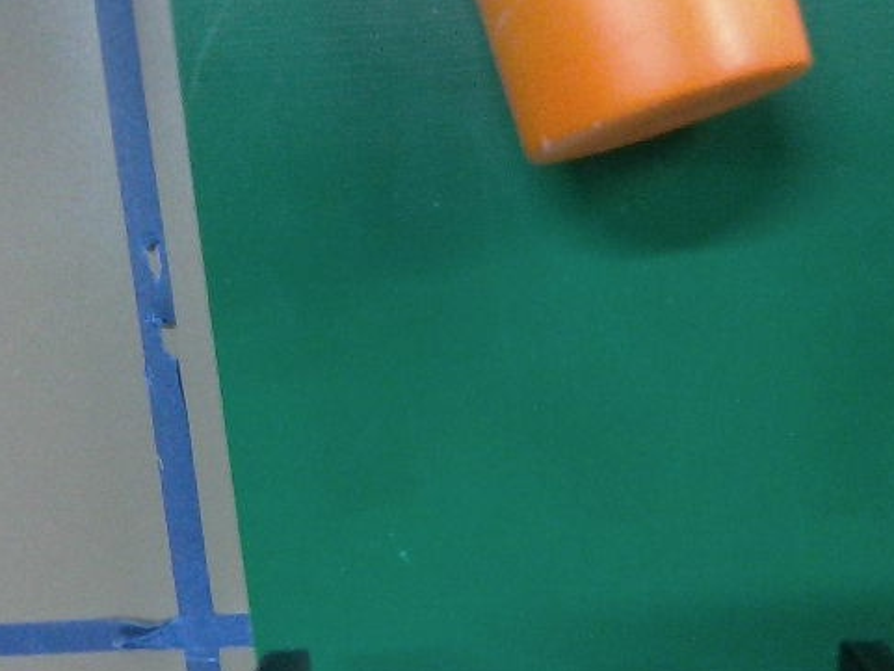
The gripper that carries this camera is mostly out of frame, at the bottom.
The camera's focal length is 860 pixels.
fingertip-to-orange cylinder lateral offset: right by 0.007 m
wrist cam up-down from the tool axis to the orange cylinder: up by 0.108 m
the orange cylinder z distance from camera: 0.120 m
